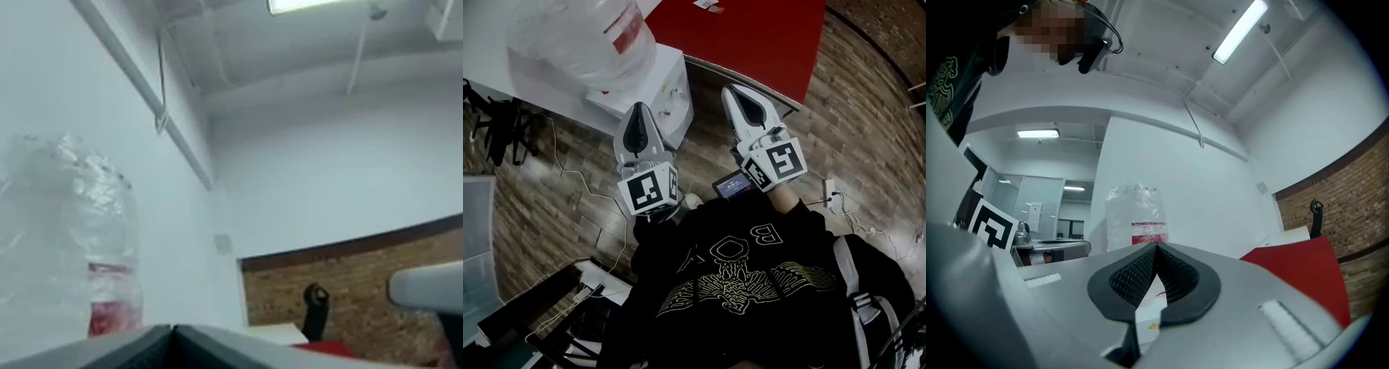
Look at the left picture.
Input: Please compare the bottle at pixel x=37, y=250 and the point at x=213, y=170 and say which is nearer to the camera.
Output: The bottle at pixel x=37, y=250.
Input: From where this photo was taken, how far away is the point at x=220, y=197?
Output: 245.8 centimeters.
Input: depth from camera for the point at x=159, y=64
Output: 139.7 centimeters.
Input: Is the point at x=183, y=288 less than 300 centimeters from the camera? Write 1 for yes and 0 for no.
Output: 1
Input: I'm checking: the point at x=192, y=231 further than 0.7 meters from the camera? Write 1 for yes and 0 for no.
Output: 1
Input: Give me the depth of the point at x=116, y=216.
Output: 27.7 centimeters.
